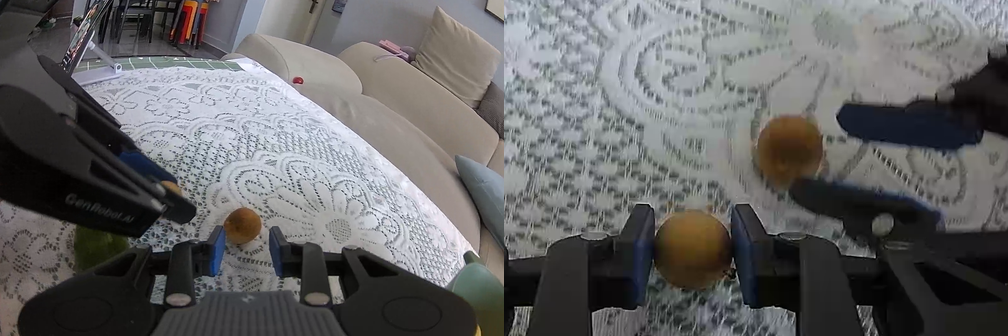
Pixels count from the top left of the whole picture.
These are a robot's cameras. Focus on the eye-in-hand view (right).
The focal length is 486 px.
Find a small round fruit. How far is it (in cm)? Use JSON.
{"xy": [694, 251], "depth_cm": 12.9}
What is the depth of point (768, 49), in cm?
25.5
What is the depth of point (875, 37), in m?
0.275
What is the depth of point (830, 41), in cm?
26.5
